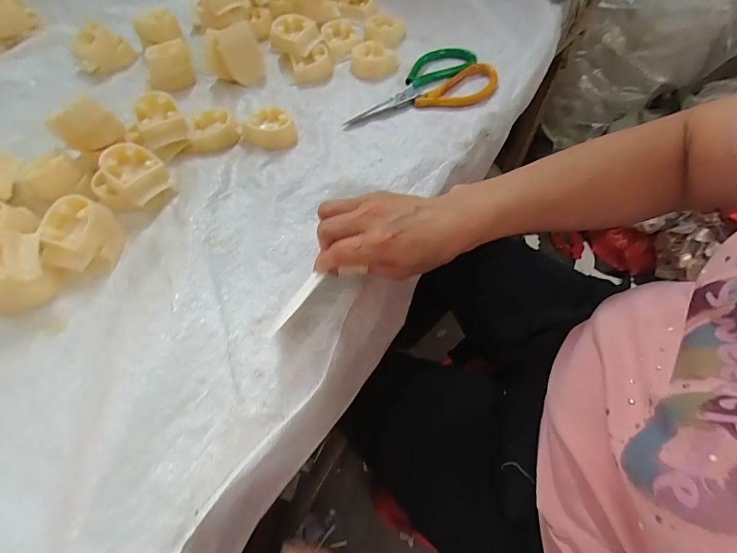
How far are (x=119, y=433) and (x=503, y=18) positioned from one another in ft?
2.065

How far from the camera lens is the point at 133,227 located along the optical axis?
0.383 meters

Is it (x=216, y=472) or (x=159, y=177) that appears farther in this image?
(x=159, y=177)

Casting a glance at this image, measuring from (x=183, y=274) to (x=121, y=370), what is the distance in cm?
8.6

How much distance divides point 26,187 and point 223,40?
0.841ft

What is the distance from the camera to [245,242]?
13.91 inches

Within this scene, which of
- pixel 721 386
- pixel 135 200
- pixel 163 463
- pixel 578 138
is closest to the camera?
pixel 721 386

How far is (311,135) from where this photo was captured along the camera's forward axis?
0.420 metres

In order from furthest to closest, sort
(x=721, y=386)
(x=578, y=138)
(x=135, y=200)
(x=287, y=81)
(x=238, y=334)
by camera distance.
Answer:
(x=578, y=138), (x=287, y=81), (x=135, y=200), (x=238, y=334), (x=721, y=386)

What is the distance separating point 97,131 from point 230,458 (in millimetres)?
360

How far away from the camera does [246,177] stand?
15.62 inches

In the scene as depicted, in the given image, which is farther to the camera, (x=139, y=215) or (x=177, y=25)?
(x=177, y=25)

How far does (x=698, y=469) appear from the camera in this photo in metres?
0.166

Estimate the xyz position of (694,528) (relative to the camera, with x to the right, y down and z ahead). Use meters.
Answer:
(0.135, 0.104, 0.157)

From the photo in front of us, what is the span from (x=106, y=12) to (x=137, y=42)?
0.234 feet

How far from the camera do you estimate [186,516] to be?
0.800 ft

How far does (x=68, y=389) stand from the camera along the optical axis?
290 mm

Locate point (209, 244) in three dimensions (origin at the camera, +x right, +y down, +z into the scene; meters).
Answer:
(-0.146, -0.030, 0.347)

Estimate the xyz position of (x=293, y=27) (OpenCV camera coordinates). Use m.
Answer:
(-0.097, -0.320, 0.487)

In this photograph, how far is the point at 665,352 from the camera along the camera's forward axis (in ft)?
0.790

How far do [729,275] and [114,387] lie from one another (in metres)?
0.397

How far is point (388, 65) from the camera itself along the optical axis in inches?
19.07

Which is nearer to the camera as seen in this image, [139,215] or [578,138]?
[139,215]
